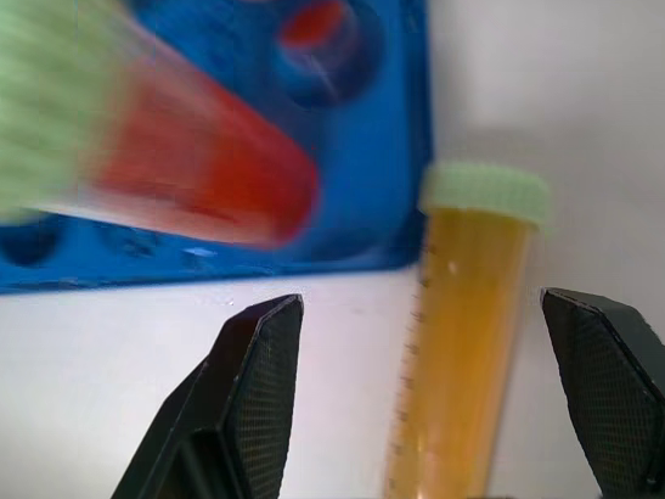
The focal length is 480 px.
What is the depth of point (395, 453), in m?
0.14
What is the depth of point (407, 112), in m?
0.13
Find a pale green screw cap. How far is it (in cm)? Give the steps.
Position in the image: (514, 194)
Opposite edges: (423, 184), (549, 200)
Apparent span = √((549 - 423)² + (200 - 184)²) = 127 px
Real span ≈ 3.4 cm
Distance from the camera = focal length × real span / apparent span = 480 × 3.4 / 127 = 12.9 cm
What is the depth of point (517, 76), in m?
0.14
